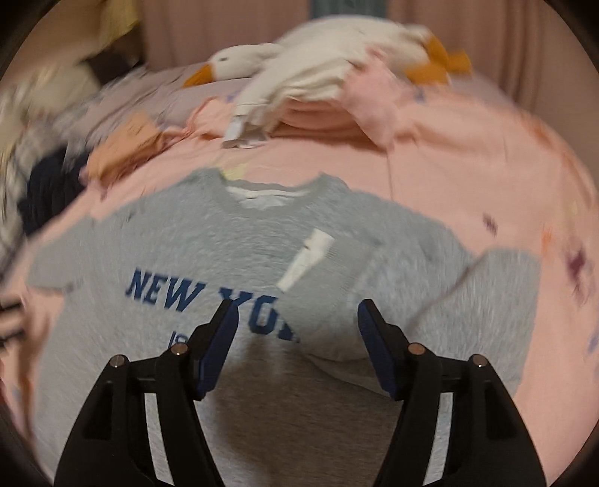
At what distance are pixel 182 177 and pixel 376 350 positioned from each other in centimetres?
35.5

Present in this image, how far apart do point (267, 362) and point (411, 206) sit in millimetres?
220

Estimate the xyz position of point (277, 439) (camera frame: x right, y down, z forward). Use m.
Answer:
(-0.015, 0.127, 0.111)

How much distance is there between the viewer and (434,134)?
0.301 metres

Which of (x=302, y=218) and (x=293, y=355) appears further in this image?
(x=302, y=218)

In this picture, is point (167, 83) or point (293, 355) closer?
point (293, 355)

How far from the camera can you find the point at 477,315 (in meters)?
0.138

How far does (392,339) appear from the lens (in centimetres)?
8.1

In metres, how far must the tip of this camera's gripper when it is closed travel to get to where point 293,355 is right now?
0.049

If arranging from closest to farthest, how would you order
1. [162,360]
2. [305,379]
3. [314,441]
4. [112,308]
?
1. [162,360]
2. [314,441]
3. [305,379]
4. [112,308]

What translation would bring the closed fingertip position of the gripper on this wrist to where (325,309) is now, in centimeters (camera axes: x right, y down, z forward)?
(1.8, 1.3, 4.5)

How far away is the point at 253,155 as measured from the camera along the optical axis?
0.343 metres

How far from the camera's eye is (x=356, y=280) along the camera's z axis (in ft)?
0.613

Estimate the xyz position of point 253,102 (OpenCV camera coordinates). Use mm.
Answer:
(-74, -224, 304)

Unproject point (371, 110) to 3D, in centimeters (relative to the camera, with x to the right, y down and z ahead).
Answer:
(9.3, -17.6, 25.2)

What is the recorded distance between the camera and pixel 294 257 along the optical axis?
0.683 ft

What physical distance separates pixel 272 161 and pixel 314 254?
187mm

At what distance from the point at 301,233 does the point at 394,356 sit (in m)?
0.165

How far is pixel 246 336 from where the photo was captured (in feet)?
0.538

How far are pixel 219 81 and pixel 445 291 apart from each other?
74.8 centimetres

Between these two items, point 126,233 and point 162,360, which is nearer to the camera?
point 162,360

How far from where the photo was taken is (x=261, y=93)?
0.292 m

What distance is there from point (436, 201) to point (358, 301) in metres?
0.172

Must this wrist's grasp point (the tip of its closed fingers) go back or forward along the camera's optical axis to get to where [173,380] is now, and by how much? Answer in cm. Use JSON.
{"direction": "back", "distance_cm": 7.3}

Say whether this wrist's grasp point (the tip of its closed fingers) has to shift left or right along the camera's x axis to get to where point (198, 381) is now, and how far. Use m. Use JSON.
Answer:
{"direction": "left", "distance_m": 0.035}

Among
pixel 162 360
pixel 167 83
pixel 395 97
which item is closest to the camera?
pixel 162 360

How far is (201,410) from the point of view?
122mm
